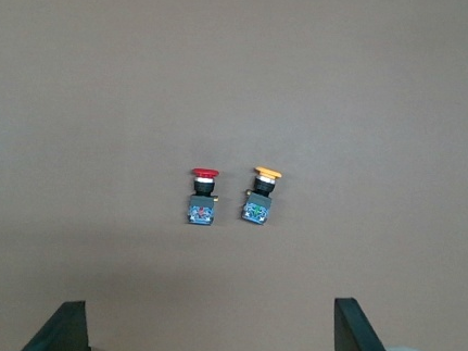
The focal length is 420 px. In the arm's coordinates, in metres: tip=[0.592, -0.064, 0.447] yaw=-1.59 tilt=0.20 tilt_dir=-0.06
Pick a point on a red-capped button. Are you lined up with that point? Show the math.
Red-capped button: at (203, 173)
Going straight down, the gripper lands at: (225, 220)
Offset right in the picture ≈ -0.030 m
Offset up in the picture ≈ 0.067 m
Picture right, in the arm's axes = (cos(yaw), sin(yaw)) = (cos(-1.59), sin(-1.59)) = (-0.019, -1.000)
Picture up, in the arm's axes = (-sin(yaw), cos(yaw)) = (1.000, -0.019)
Move = offset right * picture right + offset up * picture up = -0.030 * (-0.019, -1.000) + 0.067 * (1.000, -0.019) = (0.068, 0.029) m
Target = tip + move = (0.592, -0.064) + (0.068, 0.029) = (0.660, -0.035) m
Distance to move = sqrt(0.068^2 + 0.029^2) = 0.074 m
Lined up (within 0.02 m)? 0.074 >= 0.02, so no
